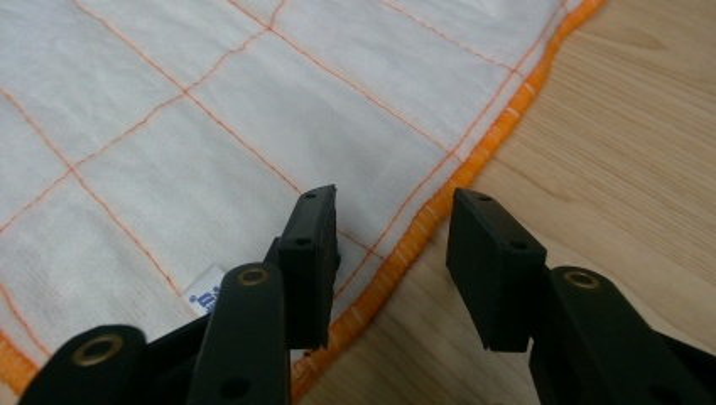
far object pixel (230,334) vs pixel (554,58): pixel (554,58)
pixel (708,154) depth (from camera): 13.4 centimetres
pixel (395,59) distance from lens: 14.7 centimetres
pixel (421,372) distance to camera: 10.0 centimetres
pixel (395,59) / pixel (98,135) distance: 11.3 centimetres
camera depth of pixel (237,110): 13.3 centimetres
